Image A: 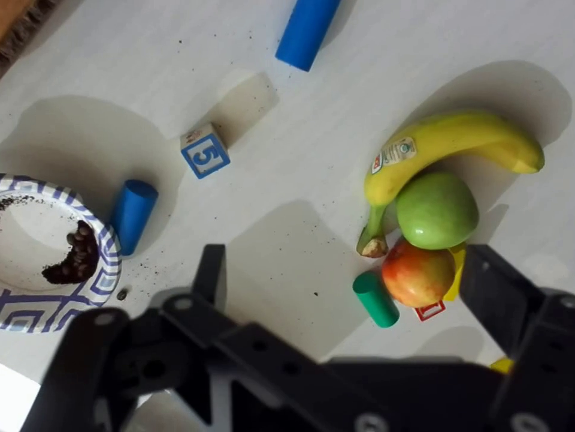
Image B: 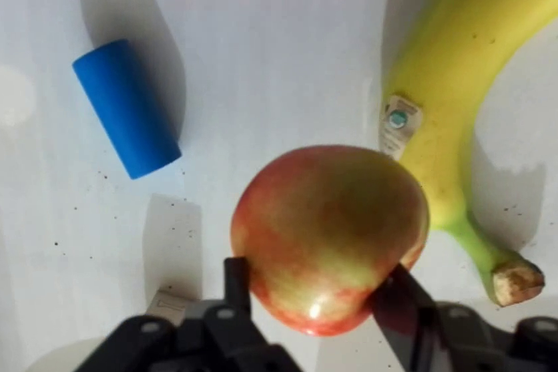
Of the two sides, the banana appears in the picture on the right.
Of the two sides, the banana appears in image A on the right.
